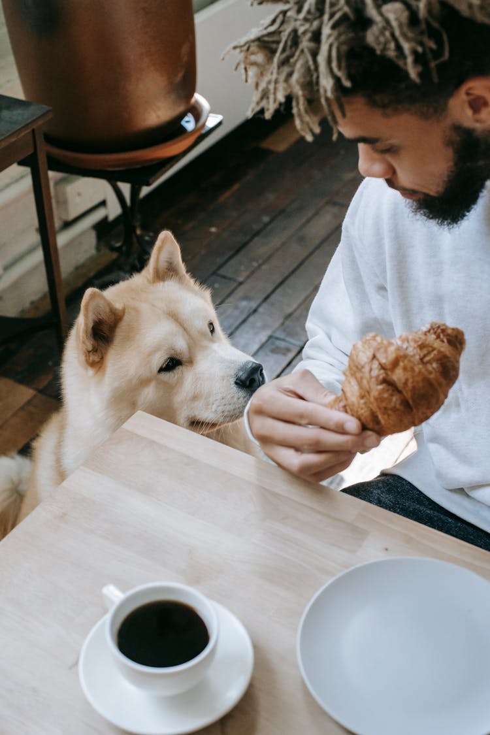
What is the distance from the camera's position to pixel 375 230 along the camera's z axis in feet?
3.72

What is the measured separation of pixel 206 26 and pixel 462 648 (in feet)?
8.61

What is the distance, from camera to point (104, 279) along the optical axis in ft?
8.39

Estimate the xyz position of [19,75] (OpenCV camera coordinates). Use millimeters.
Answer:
(-600, -776, 2041)

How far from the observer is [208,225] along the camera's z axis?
117 inches

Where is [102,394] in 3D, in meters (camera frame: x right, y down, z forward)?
(-0.27, 0.05, 1.46)

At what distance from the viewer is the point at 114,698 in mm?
701

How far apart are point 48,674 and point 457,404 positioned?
2.11 feet

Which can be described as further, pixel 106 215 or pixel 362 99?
pixel 106 215

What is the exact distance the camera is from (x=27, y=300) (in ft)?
8.45

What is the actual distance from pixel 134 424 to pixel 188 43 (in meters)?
1.38

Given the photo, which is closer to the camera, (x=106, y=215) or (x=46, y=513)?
(x=46, y=513)

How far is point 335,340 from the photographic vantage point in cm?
124

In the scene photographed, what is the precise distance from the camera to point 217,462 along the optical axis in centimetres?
96

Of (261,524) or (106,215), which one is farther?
(106,215)

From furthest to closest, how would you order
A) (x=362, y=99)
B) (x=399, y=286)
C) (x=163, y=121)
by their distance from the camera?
(x=163, y=121)
(x=399, y=286)
(x=362, y=99)

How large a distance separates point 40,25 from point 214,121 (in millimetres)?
619

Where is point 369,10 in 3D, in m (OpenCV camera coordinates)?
(0.12, -0.35, 0.75)

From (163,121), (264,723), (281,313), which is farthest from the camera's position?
(281,313)

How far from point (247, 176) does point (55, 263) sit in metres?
1.37

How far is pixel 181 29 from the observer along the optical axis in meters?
1.98

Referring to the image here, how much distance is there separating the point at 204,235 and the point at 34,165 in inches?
43.7

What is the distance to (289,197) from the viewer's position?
311 cm
